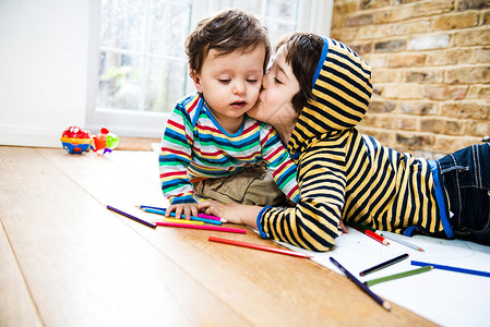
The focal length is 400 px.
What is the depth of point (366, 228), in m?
1.204
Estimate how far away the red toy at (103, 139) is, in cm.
201.0
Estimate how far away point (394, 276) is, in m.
0.836
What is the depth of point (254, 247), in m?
0.932
